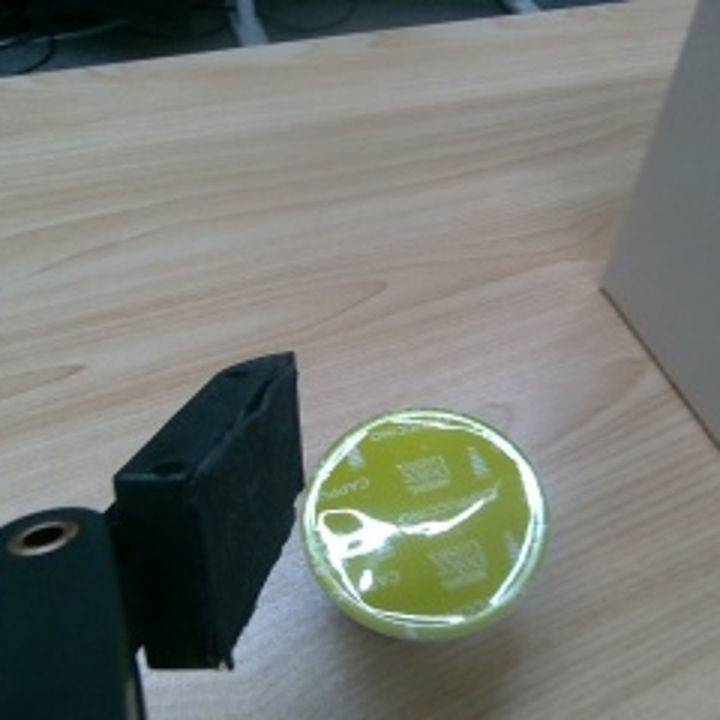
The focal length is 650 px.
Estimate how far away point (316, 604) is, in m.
0.16
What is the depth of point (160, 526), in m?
0.07
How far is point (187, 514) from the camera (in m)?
0.07
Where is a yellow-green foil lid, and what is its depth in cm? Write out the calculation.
Position in the image: (424, 523)
Edges: (423, 412), (423, 637)
Apparent span = 637 - 412 = 225 px
Real span: about 5.0 cm
Depth = focal length * real span / apparent span = 650 * 5.0 / 225 = 14.4 cm
